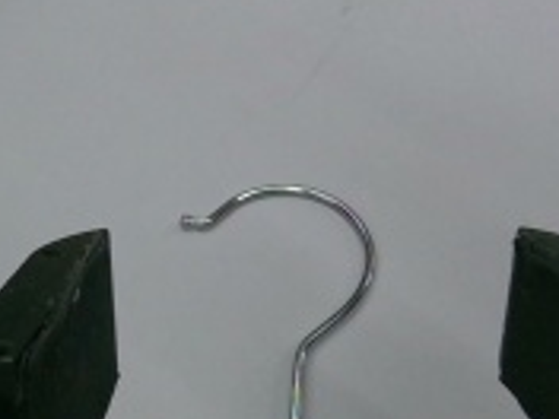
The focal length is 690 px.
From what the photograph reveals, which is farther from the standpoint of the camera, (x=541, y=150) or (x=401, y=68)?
(x=401, y=68)

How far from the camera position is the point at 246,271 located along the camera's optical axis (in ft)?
0.586

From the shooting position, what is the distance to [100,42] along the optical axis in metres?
0.238

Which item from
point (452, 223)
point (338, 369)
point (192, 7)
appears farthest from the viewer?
point (192, 7)

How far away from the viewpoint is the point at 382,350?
163 millimetres

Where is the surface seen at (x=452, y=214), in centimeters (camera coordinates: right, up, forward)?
(4.6, -0.1, 18.5)

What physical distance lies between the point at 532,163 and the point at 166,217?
0.335 feet

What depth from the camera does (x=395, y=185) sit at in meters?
0.193

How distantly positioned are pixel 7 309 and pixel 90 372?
0.016 metres

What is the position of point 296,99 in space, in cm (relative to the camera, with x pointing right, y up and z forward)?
(0.5, 3.4, 21.5)

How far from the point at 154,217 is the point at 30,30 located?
10.1cm

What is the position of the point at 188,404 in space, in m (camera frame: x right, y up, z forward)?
(-0.021, -0.045, 0.158)

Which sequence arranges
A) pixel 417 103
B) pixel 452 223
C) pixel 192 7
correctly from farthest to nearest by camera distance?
pixel 192 7, pixel 417 103, pixel 452 223

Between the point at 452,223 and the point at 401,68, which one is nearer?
the point at 452,223

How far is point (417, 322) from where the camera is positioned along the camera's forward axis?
16.7cm

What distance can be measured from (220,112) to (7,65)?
0.080 meters

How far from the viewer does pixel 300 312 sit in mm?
170

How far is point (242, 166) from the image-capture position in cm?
20.0

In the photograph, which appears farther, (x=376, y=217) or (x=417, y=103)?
(x=417, y=103)

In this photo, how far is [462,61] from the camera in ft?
0.723

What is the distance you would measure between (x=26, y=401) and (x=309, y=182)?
0.136 meters

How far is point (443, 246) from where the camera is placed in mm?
180

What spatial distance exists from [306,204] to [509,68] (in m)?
0.081
